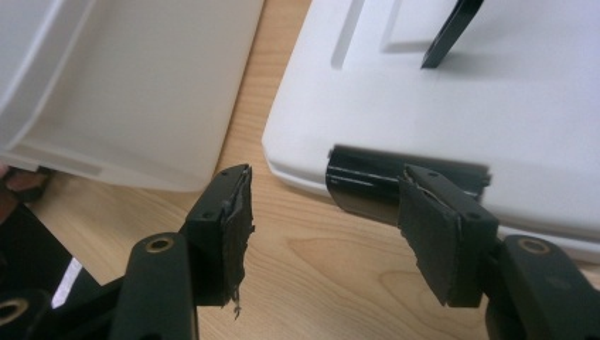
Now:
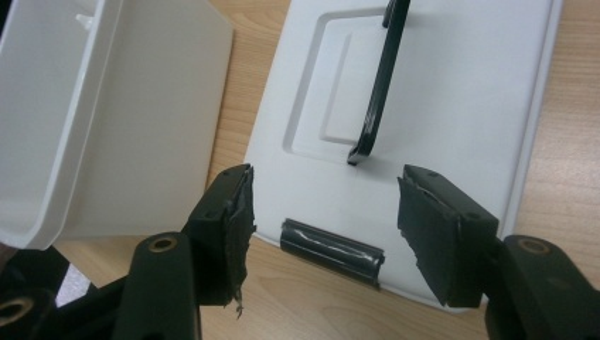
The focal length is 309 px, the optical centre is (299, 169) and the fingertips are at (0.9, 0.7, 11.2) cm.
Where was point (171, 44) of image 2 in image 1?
out of view
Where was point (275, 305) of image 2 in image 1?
[309, 274]
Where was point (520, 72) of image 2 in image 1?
out of view
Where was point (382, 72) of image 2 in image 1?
out of view
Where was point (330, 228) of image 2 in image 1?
[401, 148]
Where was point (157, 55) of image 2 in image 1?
out of view
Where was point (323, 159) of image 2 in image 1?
[388, 68]
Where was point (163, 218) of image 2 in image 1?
[178, 162]
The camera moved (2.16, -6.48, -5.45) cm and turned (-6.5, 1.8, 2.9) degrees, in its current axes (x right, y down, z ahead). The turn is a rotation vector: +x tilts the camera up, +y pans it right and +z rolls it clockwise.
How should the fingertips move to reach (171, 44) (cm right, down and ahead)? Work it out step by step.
Same point in image 1: out of view, so can't triangulate
Depth by eye ~ 24.3 cm
Right of the camera = (x - centre x) * depth / focal length = (171 - 299) * 24.3 / 309 = -10.1 cm
Down from the camera = (y - centre y) * depth / focal length = (44 - 169) * 24.3 / 309 = -9.8 cm
From the fingertips = (right, down, depth) - fingertips = (-10.1, -9.8, 24.3) - (0.9, 0.7, 11.2) = (-11.0, -10.5, 13.1) cm
Between the fingers? no
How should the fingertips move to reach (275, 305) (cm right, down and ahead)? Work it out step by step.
Same point in image 1: (309, 274)
Lens distortion: small
Without the rotation = (309, 274) rotated by (6.5, -1.8, -2.9) degrees = (303, 236)
Parallax in y = 236 - 305 = -69 px
Pixels from centre = 236 - 169 = 67 px
Depth = (focal length * move down - pixels from centre * move ahead) / parallax = (309 * (-6.48) - 67 * (-5.45)) / (-69) = (-2002.32 - (-365.15)) / (-69) = -1637.17 / (-69) = 23.7 cm
Right of the camera = (x - centre x) * depth / focal length = (275 - 299) * 23.7 / 309 = -1.8 cm
Down from the camera = (y - centre y) * depth / focal length = (305 - 169) * 23.7 / 309 = 10.4 cm
From the fingertips = (right, down, depth) - fingertips = (-1.8, 10.4, 23.7) - (0.9, 0.7, 11.2) = (-2.7, 9.7, 12.5) cm
Between the fingers? no
